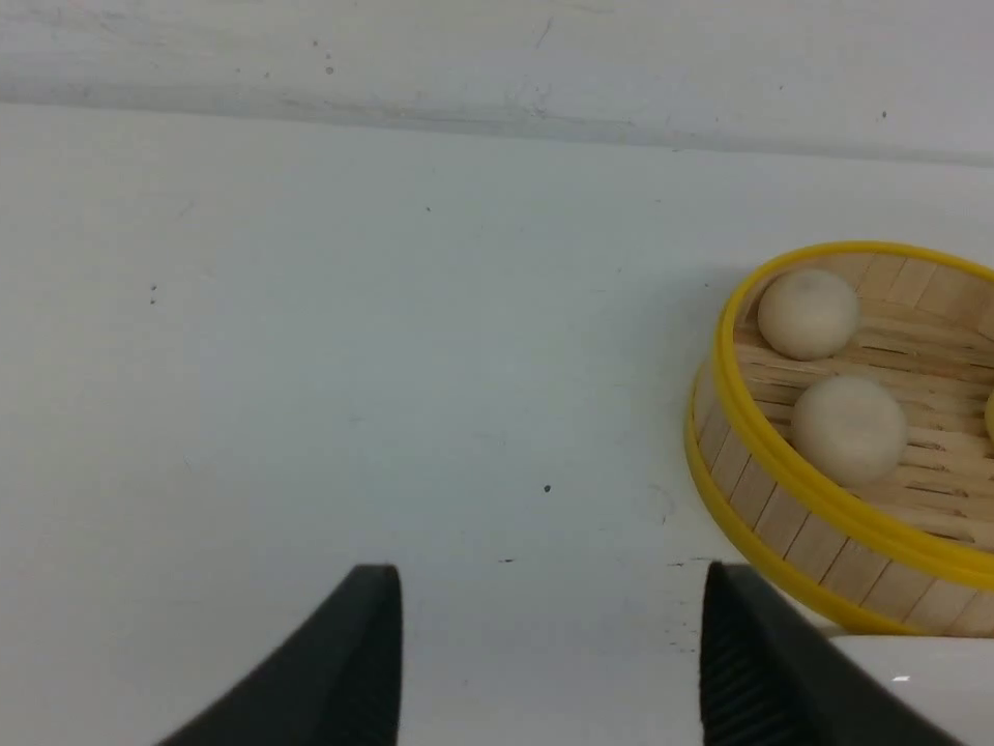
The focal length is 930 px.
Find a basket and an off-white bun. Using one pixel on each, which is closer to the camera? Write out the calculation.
Basket: at (986, 516), depth ≈ 45.0 cm
Off-white bun: at (811, 302), depth ≈ 50.0 cm
Comparison: 45.0 < 50.0
Answer: basket
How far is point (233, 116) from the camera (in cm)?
69.7
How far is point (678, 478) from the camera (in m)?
0.480
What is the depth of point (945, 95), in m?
0.729
